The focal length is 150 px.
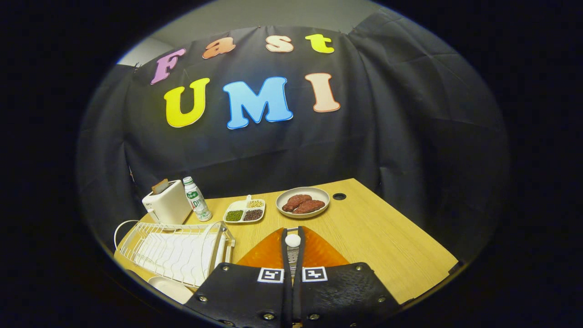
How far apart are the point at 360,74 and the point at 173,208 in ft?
4.388

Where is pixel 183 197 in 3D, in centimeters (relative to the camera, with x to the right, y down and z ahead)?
(-47.3, 13.6, 49.3)

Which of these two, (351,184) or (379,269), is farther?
(351,184)

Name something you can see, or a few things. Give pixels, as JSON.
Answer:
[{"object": "dish rack", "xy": [175, 250]}, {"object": "spoon", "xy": [293, 241]}, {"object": "white plate", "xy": [170, 288]}, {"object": "orange basket", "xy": [319, 253]}]

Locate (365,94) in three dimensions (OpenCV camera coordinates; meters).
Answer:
(0.465, -0.575, 0.799)

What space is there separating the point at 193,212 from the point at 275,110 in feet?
2.372

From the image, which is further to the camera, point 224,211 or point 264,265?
point 224,211

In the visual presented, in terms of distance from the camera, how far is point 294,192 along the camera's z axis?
0.593 metres

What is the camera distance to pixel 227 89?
656 mm

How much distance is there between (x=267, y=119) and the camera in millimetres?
756

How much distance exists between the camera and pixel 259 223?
43.7 centimetres

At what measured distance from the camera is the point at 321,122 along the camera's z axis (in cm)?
81.9

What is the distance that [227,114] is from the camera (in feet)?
2.276

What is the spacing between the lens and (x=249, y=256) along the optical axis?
85mm

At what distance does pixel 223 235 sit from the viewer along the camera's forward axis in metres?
0.362

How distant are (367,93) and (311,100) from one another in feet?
1.365

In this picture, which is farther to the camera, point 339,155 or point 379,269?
point 339,155

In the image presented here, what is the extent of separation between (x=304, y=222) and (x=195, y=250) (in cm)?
34.6
